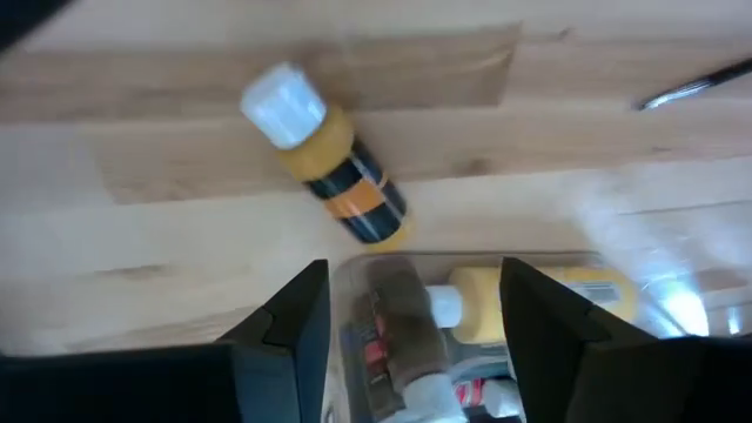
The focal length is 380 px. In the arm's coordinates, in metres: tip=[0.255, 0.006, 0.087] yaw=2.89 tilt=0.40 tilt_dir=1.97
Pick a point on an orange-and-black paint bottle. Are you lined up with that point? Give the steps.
Orange-and-black paint bottle: pixel (324, 156)
Going straight down, the gripper lands at: (355, 148)
Gap right in the picture ≈ -0.014 m
Gap up in the picture ≈ -0.001 m
Picture right, in the arm's axes = (cos(yaw), sin(yaw)) = (cos(2.89), sin(2.89)) = (-0.969, 0.249)
Picture up, in the arm's axes = (-sin(yaw), cos(yaw)) = (-0.249, -0.969)
Move = gap right × picture right + gap up × picture up = -0.014 × (-0.969, 0.249) + (-0.001) × (-0.249, -0.969) = (0.014, -0.003) m
New position = tip + move = (0.255, 0.006) + (0.014, -0.003) = (0.269, 0.003) m
Length of the move = √(0.014² + (-0.003)²) = 0.014 m
Lined up (within 0.02 m)? 0.014 < 0.02, so yes
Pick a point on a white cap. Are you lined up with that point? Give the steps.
White cap: pixel (283, 106)
Going straight down, the gripper lands at: (355, 148)
Gap right in the picture ≈ -0.029 m
Gap up in the picture ≈ 0.023 m
Picture right, in the arm's axes = (cos(yaw), sin(yaw)) = (cos(2.89), sin(2.89)) = (-0.969, 0.249)
Picture up, in the arm's axes = (-sin(yaw), cos(yaw)) = (-0.249, -0.969)
Move = gap right × picture right + gap up × picture up = -0.029 × (-0.969, 0.249) + 0.023 × (-0.249, -0.969) = (0.022, -0.030) m
New position = tip + move = (0.255, 0.006) + (0.022, -0.030) = (0.277, -0.024) m
Length of the move = √(0.022² + (-0.030)²) = 0.037 m
Lined up (within 0.02 m)? 0.037 ≥ 0.02, so no
